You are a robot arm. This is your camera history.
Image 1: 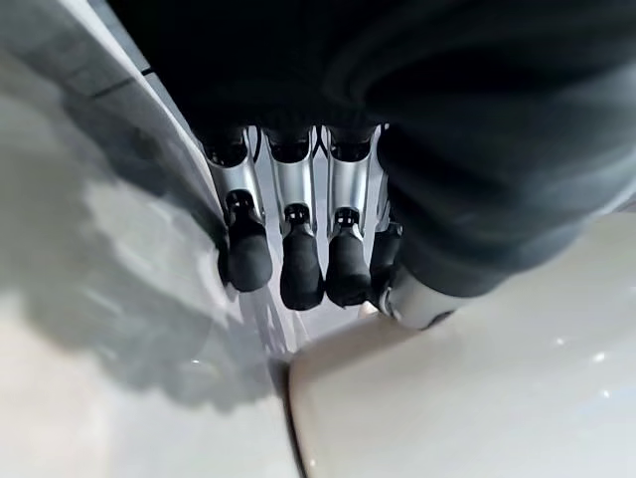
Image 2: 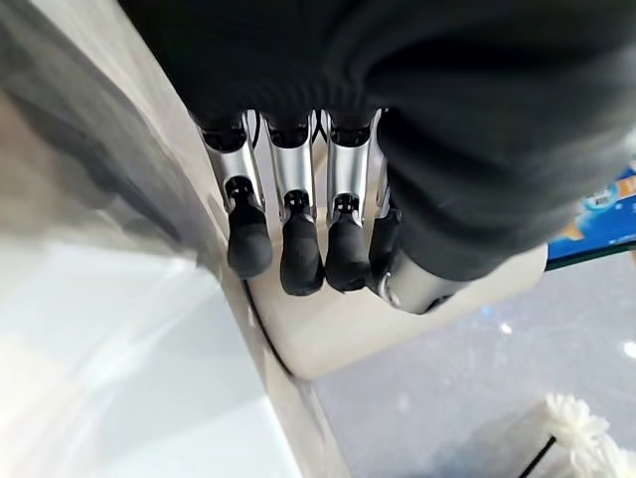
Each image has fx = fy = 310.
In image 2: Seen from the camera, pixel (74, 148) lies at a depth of 8.1 cm.
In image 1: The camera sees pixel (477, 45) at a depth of 4.2 cm.
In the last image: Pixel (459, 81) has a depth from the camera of 4.5 cm.
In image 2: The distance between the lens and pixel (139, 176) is 11.0 cm.
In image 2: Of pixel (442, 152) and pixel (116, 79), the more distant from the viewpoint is pixel (116, 79).
